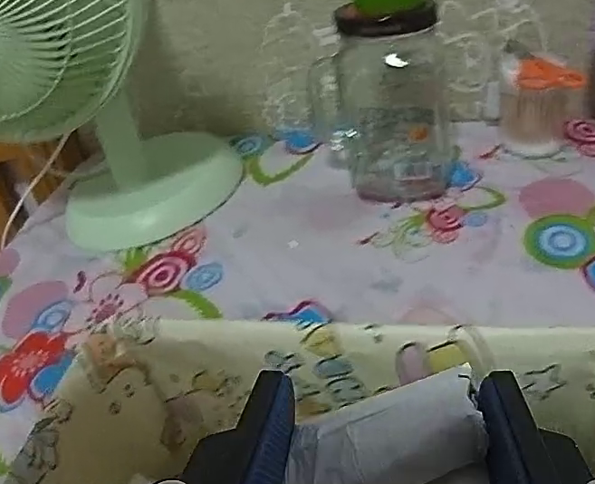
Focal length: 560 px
<question>How far does the camera sit from the grey-white soft roll @ [386, 442]? Roughly is fine. Write numbers in words.</question>
<answer>Eleven centimetres.</answer>
<question>Does the surface at [290, 281] sit beyond the 26 centimetres mark from the camera? (yes/no)</question>
<answer>Yes.</answer>
<question>Give the depth of the surface at [427, 180] relative to the camera. Roughly is fine. Write numbers in words.</question>
<answer>Thirty-nine centimetres.</answer>
<question>Need depth of the surface at [497, 4] from the camera. Roughly is fine. Write numbers in words.</question>
<answer>Forty-three centimetres.</answer>
<question>Tell me the distance between the camera and the surface at [213, 78]. Roughly is fine. Write numbers in words.</question>
<answer>Fifty-four centimetres.</answer>
<question>Looking at this photo, would you say the surface at [95, 14] is nearer to the camera than the surface at [158, 453]? (yes/no)</question>
<answer>No.</answer>
<question>Say the depth of the surface at [199, 334]. Roughly is fine. Write numbers in words.</question>
<answer>Nineteen centimetres.</answer>
